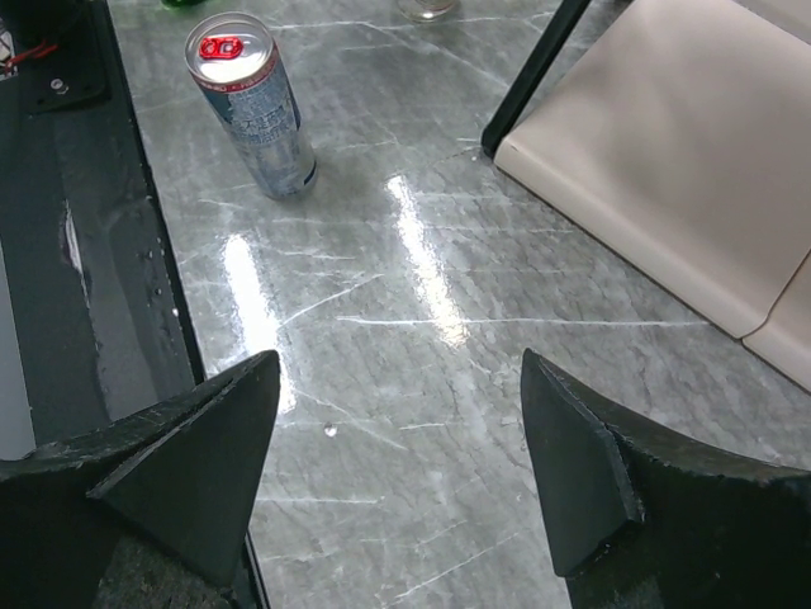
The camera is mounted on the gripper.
Q1. left/right distance from the fingertips to the can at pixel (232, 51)
Reply in plain English.
A1. Seen from the wrist camera, the can is offset from the fingertips by 0.102 meters to the left.

Q2. If we only count the gripper's forward direction, how far is the can from the fingertips? Reply in plain English.
A2. Projected onto the approach axis, the distance from the fingertips to the can comes to 0.212 meters.

